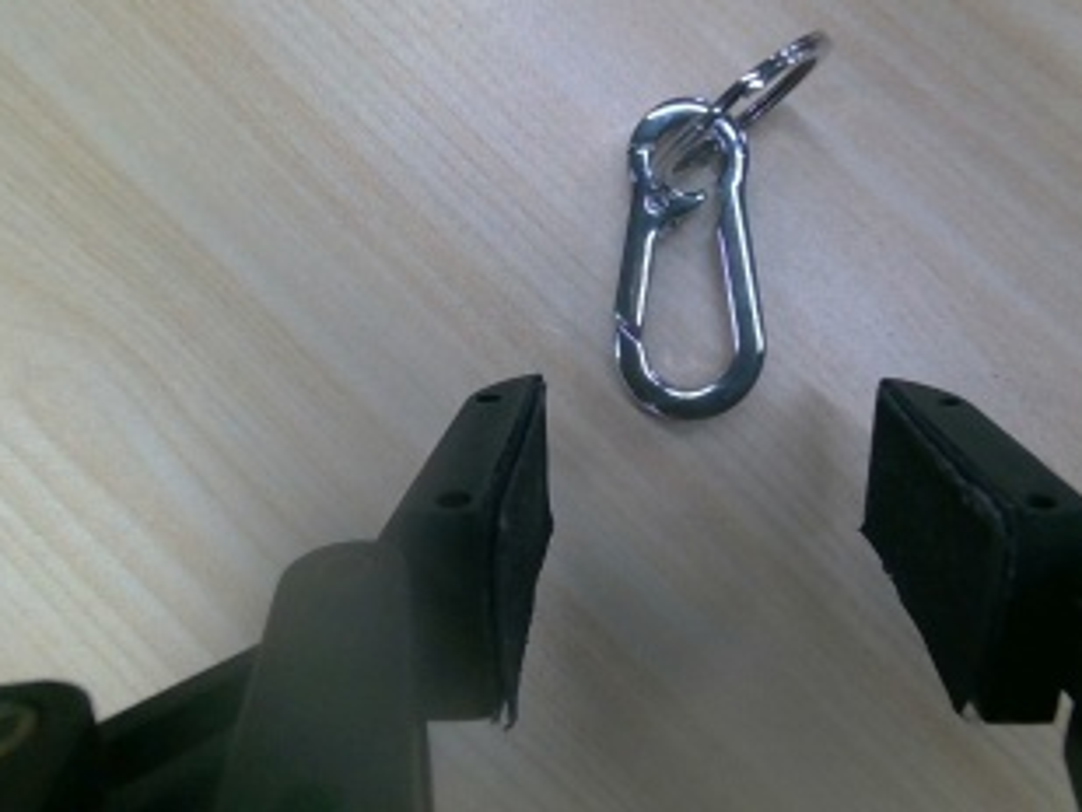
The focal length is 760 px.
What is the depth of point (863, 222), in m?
0.123
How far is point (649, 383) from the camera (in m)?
0.120
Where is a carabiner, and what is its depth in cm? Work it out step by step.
Location: (663, 204)
Opposite edges: (691, 99), (691, 418)
Apparent size = 418 - 99 = 319 px
Real size ≈ 5.1 cm
Distance from the camera = focal length * real size / apparent size = 760 * 5.1 / 319 = 12.2 cm
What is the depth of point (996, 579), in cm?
7.0
